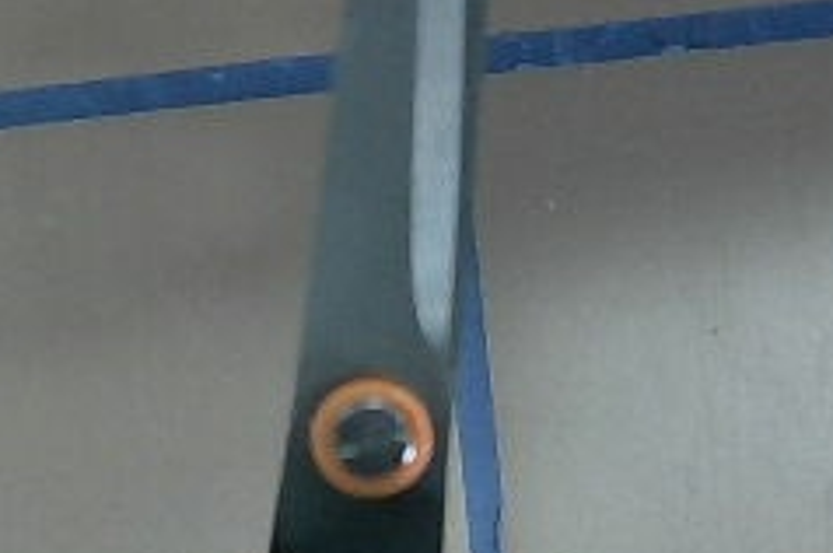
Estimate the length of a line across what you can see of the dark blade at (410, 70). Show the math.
True size ≈ 1.2 cm
Edge pixels: (338, 65), (477, 75)
Size in pixels = √((477 − 338)² + (75 − 65)²) = 139 px
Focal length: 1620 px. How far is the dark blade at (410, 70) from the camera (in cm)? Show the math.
Depth = focal length × true size ÷ size in pixels = 1620 × 1.2 ÷ 139 = 14.0 cm
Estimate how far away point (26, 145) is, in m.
0.43
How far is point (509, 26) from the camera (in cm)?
41.7
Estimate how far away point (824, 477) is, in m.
0.42
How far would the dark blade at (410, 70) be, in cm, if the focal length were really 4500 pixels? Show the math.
Depth = focal length × true size ÷ size in pixels = 4500 × 1.2 ÷ 139 = 38.8 cm
